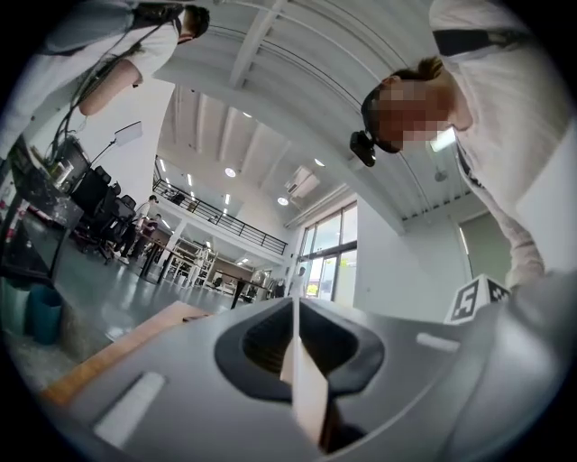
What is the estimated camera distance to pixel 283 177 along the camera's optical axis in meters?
5.17

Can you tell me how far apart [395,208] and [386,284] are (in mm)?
1534

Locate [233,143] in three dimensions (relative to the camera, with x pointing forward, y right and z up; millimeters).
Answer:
(4295, -2103, 3212)

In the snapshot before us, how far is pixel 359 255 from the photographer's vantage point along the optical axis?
3229 mm

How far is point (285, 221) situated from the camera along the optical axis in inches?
267.51

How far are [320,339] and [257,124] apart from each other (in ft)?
16.37

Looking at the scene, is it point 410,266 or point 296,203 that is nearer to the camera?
point 410,266

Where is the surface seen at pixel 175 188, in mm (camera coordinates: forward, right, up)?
(4536, -4832, 1795)

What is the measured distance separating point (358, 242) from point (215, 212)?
18.019 ft

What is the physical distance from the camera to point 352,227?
4.22 meters

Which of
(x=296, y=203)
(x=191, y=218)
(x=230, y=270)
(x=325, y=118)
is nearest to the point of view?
(x=325, y=118)

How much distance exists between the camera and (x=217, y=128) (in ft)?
12.28

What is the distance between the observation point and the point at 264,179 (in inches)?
218.14

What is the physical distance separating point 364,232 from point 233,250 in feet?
16.73

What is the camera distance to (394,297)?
81.19 inches

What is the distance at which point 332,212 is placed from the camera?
5313mm

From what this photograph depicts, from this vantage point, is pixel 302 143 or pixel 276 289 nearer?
pixel 302 143
